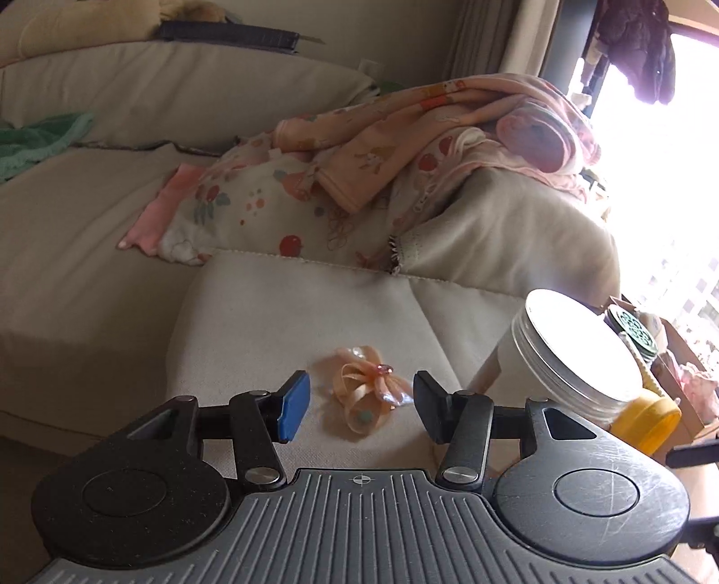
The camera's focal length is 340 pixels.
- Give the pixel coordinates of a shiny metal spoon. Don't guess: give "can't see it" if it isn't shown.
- can't see it
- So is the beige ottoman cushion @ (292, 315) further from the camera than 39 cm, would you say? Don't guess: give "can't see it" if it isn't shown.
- no
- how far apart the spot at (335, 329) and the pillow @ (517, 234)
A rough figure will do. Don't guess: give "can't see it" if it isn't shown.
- around 21 cm
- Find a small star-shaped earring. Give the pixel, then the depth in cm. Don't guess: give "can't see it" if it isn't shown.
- can't see it
